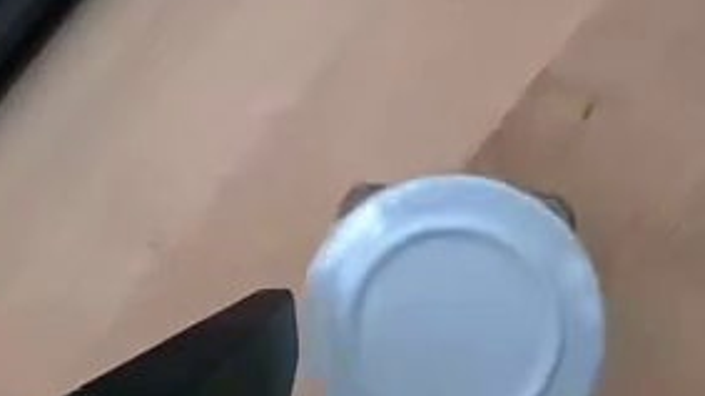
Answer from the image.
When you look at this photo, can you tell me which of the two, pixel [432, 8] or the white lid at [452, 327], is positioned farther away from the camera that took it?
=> pixel [432, 8]
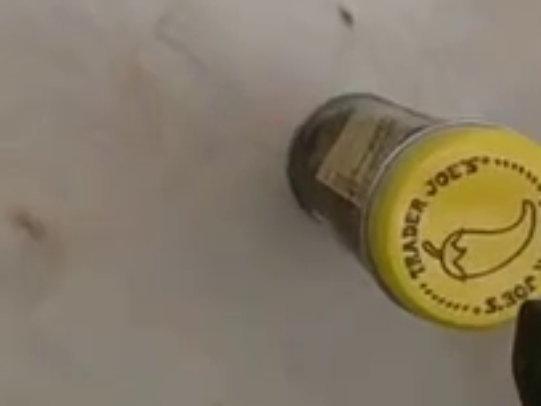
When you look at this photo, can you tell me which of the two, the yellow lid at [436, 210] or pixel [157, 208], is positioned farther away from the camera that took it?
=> pixel [157, 208]
